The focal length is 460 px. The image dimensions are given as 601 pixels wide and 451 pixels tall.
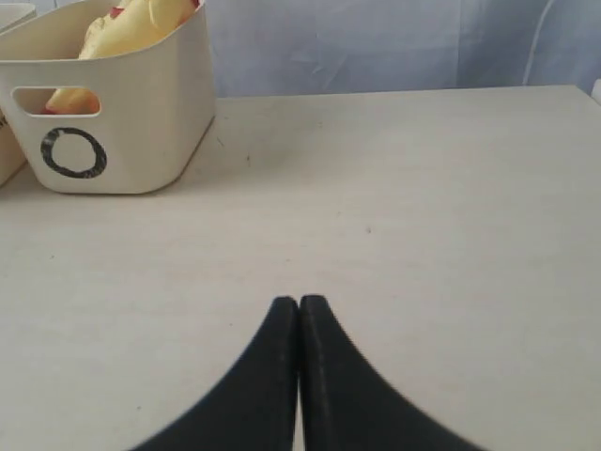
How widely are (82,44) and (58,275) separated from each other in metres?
0.33

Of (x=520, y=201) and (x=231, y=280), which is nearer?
(x=231, y=280)

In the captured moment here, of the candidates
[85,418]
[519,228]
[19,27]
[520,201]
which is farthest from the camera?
[19,27]

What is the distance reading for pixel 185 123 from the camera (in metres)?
0.51

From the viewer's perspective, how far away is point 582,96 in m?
0.63

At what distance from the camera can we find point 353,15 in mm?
722

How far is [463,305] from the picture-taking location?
13.59 inches

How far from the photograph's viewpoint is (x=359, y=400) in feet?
0.23

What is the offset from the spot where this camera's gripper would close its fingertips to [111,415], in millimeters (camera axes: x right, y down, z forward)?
(-116, 98, 168)

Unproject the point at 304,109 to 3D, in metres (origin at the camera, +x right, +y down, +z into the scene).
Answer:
(0.007, -0.134, 0.642)

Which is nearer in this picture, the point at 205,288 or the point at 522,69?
the point at 205,288

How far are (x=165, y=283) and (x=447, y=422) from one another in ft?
0.76

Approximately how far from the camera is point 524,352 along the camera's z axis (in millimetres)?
310

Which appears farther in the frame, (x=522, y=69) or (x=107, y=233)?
(x=522, y=69)

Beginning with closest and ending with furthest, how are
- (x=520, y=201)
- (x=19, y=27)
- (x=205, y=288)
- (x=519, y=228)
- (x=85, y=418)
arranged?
(x=85, y=418) < (x=205, y=288) < (x=519, y=228) < (x=520, y=201) < (x=19, y=27)

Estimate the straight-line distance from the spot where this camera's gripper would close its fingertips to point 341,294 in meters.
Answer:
0.24

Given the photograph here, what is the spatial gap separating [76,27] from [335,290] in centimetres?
46.4

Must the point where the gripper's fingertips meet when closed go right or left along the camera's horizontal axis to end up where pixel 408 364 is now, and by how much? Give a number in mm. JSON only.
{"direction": "right", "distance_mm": 72}

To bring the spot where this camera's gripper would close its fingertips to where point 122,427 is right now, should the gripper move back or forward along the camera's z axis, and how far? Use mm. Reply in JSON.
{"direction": "forward", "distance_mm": 162}

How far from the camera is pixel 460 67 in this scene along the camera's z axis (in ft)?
2.48

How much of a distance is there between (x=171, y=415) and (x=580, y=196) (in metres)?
0.41

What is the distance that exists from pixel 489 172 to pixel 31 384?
0.45 metres

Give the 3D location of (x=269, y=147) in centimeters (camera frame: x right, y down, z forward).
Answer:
(-3.6, -7.0, 55.8)

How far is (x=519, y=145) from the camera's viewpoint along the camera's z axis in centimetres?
53.2

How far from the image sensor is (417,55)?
0.75m

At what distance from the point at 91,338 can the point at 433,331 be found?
0.24 meters

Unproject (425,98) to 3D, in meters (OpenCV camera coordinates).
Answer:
(0.177, -0.151, 0.651)
